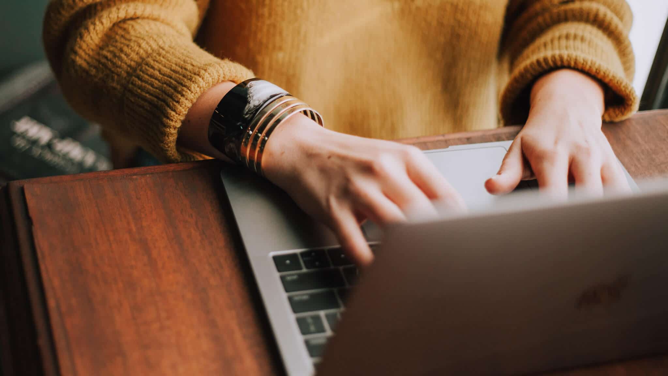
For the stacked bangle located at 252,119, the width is 6.4 centimetres.
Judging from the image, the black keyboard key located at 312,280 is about 3.7 centimetres long.
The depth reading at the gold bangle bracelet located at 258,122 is 47.2 centimetres.
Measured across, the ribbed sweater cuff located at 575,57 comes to 10.9 centimetres.
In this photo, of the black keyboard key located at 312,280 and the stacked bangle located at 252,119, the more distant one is the stacked bangle.
